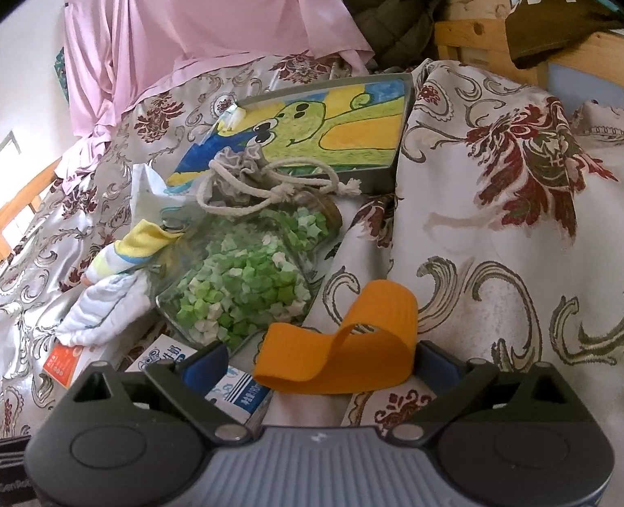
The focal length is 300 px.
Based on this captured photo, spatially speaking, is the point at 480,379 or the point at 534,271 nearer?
the point at 480,379

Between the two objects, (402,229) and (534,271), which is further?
(402,229)

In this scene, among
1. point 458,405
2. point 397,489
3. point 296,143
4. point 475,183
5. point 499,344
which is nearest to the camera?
point 397,489

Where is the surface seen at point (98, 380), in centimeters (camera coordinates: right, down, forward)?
(-6.4, 3.6, 6.7)

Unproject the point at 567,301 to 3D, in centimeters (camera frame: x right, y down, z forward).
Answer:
(12.6, 2.1, 10.8)

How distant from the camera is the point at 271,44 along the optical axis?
2.582 ft

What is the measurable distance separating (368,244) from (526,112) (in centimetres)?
18.6

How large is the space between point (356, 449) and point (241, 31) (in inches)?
41.95

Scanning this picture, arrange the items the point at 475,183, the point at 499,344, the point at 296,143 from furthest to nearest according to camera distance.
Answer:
the point at 296,143, the point at 475,183, the point at 499,344

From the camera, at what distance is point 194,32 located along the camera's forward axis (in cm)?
74.1

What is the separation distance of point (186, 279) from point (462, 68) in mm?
416

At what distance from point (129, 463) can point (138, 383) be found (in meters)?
0.04

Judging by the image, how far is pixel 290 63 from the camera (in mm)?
571

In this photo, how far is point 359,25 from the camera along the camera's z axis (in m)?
0.53

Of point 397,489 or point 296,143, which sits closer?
point 397,489

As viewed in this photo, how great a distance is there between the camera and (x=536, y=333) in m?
0.12

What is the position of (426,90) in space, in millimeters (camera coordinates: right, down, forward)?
(128, -189, 290)

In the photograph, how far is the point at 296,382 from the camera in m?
0.15

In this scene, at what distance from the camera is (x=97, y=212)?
53.5 centimetres

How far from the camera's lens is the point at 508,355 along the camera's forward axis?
116 millimetres

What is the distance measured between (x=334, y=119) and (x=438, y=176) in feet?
0.84

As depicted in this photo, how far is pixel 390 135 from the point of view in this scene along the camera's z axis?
0.36 metres

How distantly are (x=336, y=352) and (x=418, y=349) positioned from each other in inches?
1.54
